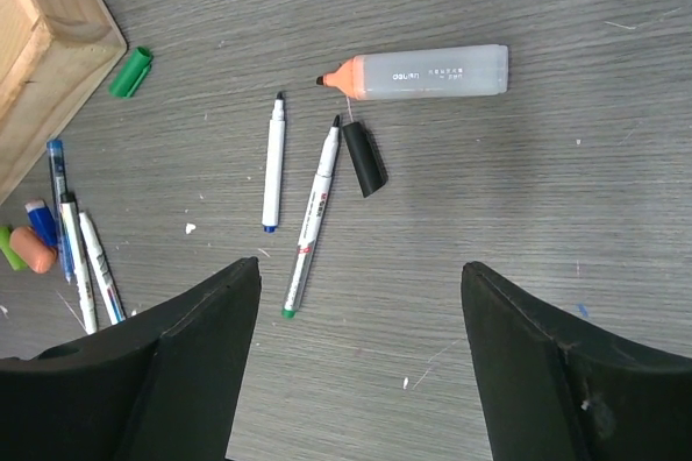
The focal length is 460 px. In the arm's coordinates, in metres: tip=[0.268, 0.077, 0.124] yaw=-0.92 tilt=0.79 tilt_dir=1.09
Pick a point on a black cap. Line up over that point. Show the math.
Black cap: at (368, 167)
Going straight down, the gripper lands at: (443, 213)
Error right in the image ≈ -0.040 m
Error up in the image ≈ 0.024 m
Image right, in the arm's axes = (cos(yaw), sin(yaw)) = (cos(-0.92), sin(-0.92)) = (0.606, -0.796)
Image up, in the arm's axes = (-sin(yaw), cos(yaw)) = (0.796, 0.606)
Move = error right × image right + error up × image up = -0.040 × (0.606, -0.796) + 0.024 × (0.796, 0.606) = (-0.005, 0.046) m
Goal = tip + move = (0.268, 0.077) + (-0.005, 0.046) = (0.263, 0.123) m
Distance to move = √((-0.005)² + 0.046²) = 0.046 m
Already lined up (within 0.02 m)? 0.046 ≥ 0.02, so no
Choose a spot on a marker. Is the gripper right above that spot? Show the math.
Marker: at (323, 176)
Going straight down, the gripper lands at: (443, 213)
Error right in the image ≈ -0.069 m
Error up in the image ≈ 0.019 m
Image right, in the arm's axes = (cos(yaw), sin(yaw)) = (cos(-0.92), sin(-0.92)) = (0.606, -0.796)
Image up, in the arm's axes = (-sin(yaw), cos(yaw)) = (0.796, 0.606)
Move = error right × image right + error up × image up = -0.069 × (0.606, -0.796) + 0.019 × (0.796, 0.606) = (-0.027, 0.066) m
Goal = tip + move = (0.268, 0.077) + (-0.027, 0.066) = (0.241, 0.143) m
Distance to move = √((-0.027)² + 0.066²) = 0.071 m
Lined up (within 0.02 m)? 0.071 ≥ 0.02, so no
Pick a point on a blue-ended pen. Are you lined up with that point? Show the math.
Blue-ended pen: at (55, 153)
Going straight down, the gripper lands at: (443, 213)
Error right in the image ≈ -0.315 m
Error up in the image ≈ 0.029 m
Image right, in the arm's axes = (cos(yaw), sin(yaw)) = (cos(-0.92), sin(-0.92)) = (0.606, -0.796)
Image up, in the arm's axes = (-sin(yaw), cos(yaw)) = (0.796, 0.606)
Move = error right × image right + error up × image up = -0.315 × (0.606, -0.796) + 0.029 × (0.796, 0.606) = (-0.168, 0.268) m
Goal = tip + move = (0.268, 0.077) + (-0.168, 0.268) = (0.100, 0.345) m
Distance to move = √((-0.168)² + 0.268²) = 0.316 m
Lined up (within 0.02 m)? 0.316 ≥ 0.02, so no
